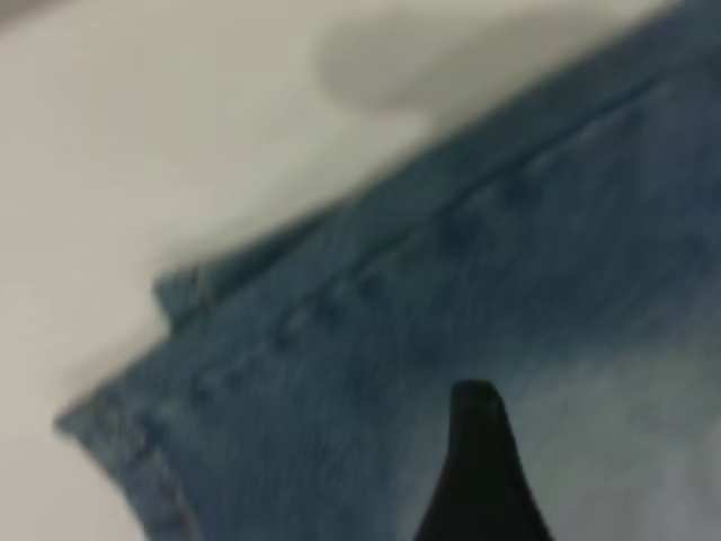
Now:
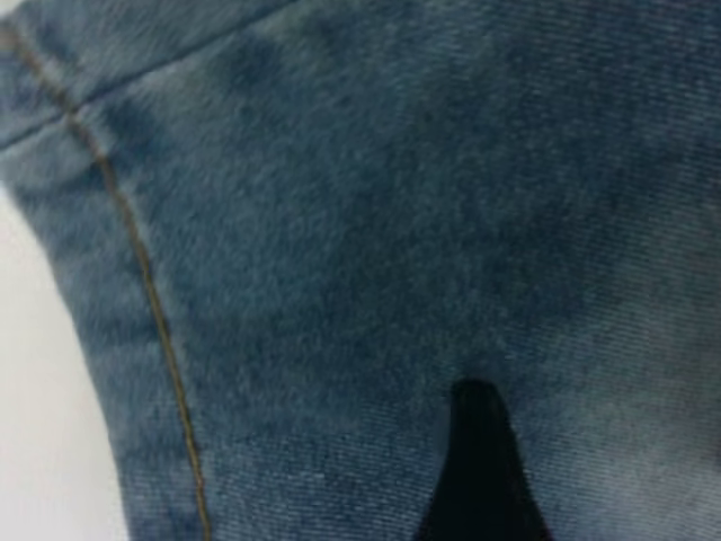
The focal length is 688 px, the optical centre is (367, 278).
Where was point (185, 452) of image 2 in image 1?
out of view
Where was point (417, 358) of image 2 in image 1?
[322, 494]
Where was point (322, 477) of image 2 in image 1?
out of view
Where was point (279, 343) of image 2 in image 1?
[247, 490]
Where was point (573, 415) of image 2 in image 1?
[407, 522]
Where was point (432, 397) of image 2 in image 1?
[331, 517]
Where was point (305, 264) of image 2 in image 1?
[260, 444]
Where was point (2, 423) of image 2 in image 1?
out of view
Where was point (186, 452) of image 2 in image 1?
out of view
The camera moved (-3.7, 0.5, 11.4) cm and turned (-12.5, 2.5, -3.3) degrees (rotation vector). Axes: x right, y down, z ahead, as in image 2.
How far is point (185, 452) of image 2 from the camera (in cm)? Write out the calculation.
In image 1: out of view, so can't triangulate
Depth by eye ≈ 14.1 cm
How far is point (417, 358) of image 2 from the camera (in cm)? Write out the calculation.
In image 1: (322, 494)
Lens distortion: small
Without the rotation = (322, 494) rotated by (12.5, -2.5, 3.3) degrees = (286, 334)
Shift in x = 286 − 417 = -131 px
Pixels from centre = 286 − 367 = -81 px
Depth = (focal length × move right − pixels from centre × move ahead) / shift = (688 × (-3.7) − (-81) × 11.4) / (-131) = (-2545.6 − (-923.4)) / (-131) = -1622.2 / (-131) = 12.4 cm
